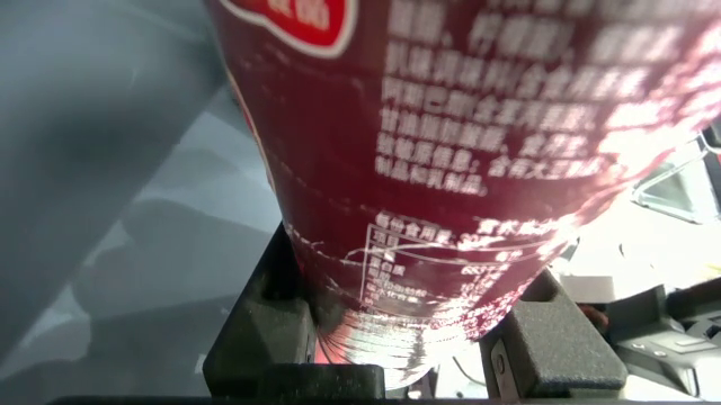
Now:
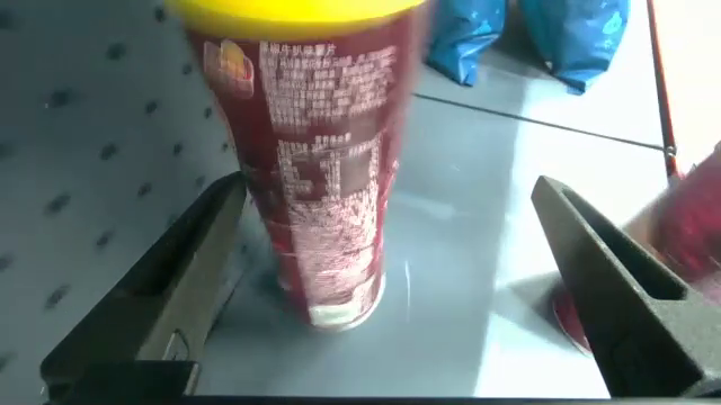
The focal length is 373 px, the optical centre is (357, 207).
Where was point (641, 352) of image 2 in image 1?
on the gripper
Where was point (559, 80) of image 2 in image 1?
out of view
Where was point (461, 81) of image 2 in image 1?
out of view
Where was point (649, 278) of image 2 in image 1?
on the gripper
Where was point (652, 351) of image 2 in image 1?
on the gripper
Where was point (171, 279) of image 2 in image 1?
on the gripper
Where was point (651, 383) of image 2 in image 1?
on the gripper
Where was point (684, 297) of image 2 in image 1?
on the gripper
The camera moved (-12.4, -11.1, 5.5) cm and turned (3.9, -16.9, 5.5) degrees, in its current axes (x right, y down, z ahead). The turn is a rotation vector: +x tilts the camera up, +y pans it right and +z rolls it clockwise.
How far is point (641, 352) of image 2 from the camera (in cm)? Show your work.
In image 1: it moves with the camera, so can't triangulate
Depth ≈ 7.7 cm
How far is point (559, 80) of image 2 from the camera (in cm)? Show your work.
In image 1: out of view, so can't triangulate
Depth ≈ 38.3 cm
